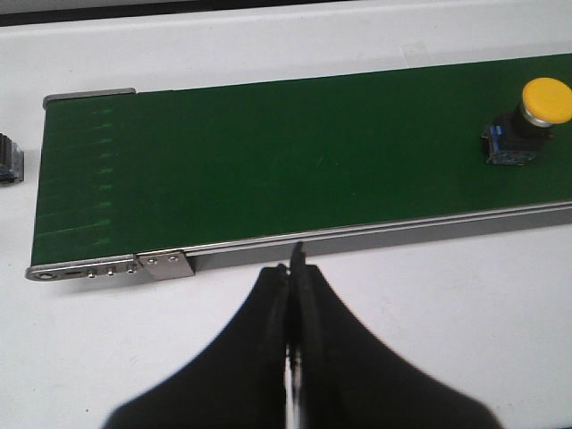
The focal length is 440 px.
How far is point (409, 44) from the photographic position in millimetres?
521

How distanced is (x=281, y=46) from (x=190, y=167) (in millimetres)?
225

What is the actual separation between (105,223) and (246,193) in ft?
0.361

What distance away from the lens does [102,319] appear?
375 millimetres

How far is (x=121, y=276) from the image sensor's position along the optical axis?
39.1 cm

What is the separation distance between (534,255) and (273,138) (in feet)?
0.881

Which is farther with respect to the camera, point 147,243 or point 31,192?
point 31,192

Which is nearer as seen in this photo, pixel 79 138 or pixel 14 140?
pixel 79 138

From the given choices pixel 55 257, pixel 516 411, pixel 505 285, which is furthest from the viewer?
pixel 505 285

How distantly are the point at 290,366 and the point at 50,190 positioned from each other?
12.24 inches

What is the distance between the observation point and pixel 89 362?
361 mm

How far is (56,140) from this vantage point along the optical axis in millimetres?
367

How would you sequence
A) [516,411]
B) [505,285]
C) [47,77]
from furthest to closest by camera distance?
[47,77]
[505,285]
[516,411]

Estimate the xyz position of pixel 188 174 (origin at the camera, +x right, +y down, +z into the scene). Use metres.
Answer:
(-0.081, -0.016, 0.358)

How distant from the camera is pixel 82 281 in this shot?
1.270 ft

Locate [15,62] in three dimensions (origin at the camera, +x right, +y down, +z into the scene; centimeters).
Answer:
(-29.6, -14.4, 48.1)

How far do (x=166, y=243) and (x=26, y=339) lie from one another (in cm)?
15.3

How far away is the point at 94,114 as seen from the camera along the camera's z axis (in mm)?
378

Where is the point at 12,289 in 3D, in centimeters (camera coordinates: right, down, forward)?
(-23.6, 8.2, 38.1)

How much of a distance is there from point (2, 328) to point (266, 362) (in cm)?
39.1

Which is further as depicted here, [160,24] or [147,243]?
[160,24]

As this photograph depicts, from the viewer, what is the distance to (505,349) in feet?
1.238

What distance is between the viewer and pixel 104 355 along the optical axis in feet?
1.191
